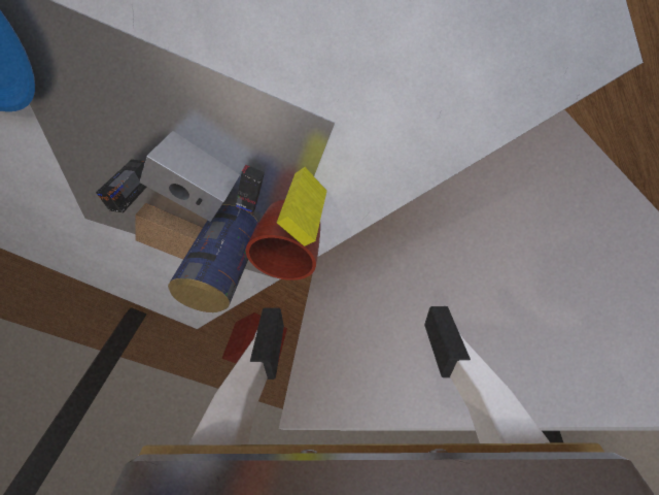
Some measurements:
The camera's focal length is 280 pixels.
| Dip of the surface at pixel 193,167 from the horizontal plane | 90 deg |
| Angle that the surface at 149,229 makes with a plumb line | 90 deg |
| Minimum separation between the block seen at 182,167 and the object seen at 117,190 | 27 millimeters |
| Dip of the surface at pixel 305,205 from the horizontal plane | 90 deg |
